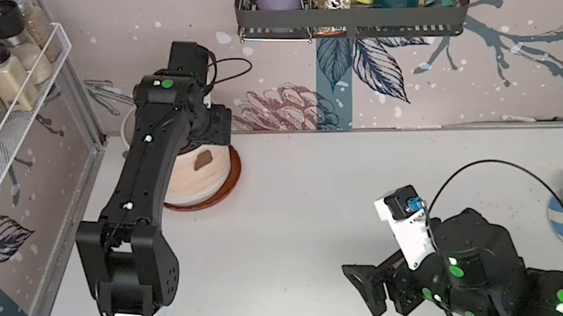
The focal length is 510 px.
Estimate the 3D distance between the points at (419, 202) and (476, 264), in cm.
9.8
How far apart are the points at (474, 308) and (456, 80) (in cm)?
79.1
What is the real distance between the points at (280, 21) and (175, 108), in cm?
30.1
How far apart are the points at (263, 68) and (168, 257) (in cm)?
64.8
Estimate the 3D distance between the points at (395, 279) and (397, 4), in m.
0.481
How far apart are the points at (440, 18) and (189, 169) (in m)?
0.538
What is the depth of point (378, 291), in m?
0.605
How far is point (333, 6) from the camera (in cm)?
86.0
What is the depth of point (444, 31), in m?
0.909
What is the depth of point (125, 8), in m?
1.043
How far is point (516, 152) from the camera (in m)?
1.202
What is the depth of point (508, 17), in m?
1.080
